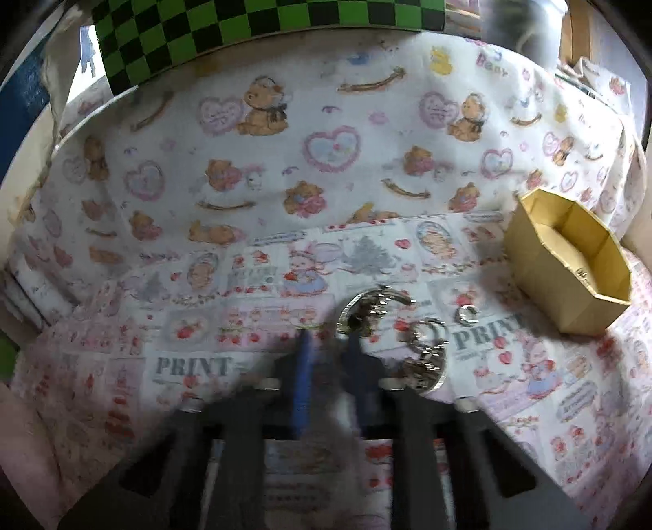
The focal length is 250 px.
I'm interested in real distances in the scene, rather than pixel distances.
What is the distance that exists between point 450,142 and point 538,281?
11.0 centimetres

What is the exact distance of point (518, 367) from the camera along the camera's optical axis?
4.01 inches

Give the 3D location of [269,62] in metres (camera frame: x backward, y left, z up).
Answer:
(-0.094, 0.028, 0.109)

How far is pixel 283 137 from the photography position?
0.131m

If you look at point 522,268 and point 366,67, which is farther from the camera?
point 522,268

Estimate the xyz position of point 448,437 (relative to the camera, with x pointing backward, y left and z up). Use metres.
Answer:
(-0.061, -0.040, -0.053)

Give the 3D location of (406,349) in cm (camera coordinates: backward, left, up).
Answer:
(-12.2, -4.3, -4.0)

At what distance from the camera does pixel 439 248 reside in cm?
16.3

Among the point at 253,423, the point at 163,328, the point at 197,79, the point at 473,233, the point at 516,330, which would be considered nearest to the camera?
the point at 253,423

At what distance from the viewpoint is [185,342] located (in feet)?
0.432

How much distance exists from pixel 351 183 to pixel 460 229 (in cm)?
9.2

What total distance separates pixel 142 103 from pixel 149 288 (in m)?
0.140

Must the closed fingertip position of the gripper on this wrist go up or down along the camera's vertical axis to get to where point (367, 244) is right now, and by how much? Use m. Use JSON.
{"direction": "up", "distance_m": 0.054}

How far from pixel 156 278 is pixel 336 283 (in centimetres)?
14.8

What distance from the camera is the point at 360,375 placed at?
0.088 metres

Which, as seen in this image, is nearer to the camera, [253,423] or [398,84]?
[253,423]

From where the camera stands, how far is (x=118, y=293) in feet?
0.555

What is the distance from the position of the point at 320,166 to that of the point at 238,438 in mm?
150

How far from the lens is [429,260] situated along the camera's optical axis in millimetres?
158

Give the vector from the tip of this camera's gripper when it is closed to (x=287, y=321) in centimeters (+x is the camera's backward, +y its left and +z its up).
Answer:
(-0.7, 2.1, 0.7)

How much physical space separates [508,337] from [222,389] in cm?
16.2

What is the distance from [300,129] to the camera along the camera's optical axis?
129 mm

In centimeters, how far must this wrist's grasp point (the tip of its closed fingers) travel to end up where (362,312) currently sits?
2.6

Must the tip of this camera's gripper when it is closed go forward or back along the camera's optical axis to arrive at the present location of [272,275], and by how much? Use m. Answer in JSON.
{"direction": "forward", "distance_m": 0.029}

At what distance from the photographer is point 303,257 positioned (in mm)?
168

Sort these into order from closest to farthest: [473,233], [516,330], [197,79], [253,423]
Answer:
[253,423], [197,79], [516,330], [473,233]

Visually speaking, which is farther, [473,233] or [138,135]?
[473,233]
